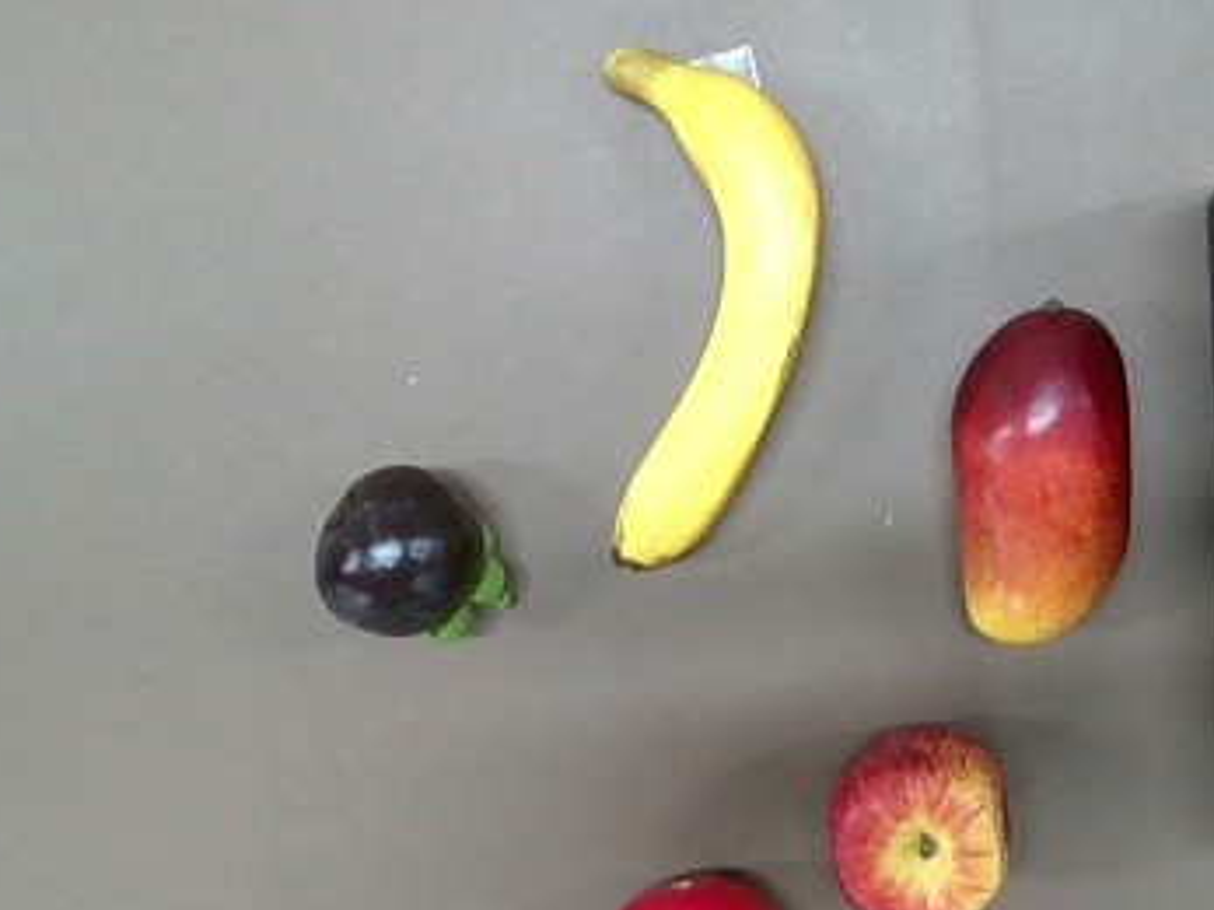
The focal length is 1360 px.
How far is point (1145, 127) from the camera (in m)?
0.497
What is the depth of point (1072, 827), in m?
0.535
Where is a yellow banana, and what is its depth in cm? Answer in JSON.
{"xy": [750, 159], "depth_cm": 47.4}
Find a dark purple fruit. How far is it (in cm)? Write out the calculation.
Location: (407, 547)
Endpoints: (316, 551), (495, 551)
Span in the image = 495 - 316 = 179 px
Actual span: about 6.2 cm
Distance from the camera = focal length * actual span / span in the image = 1360 * 6.2 / 179 = 47.1 cm
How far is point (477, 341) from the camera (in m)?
0.520
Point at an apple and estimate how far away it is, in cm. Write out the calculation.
Location: (918, 799)
Endpoints: (830, 826), (1005, 826)
Span in the image = 1005 - 830 = 175 px
Actual span: about 6.2 cm
Distance from the camera = focal length * actual span / span in the image = 1360 * 6.2 / 175 = 48.2 cm
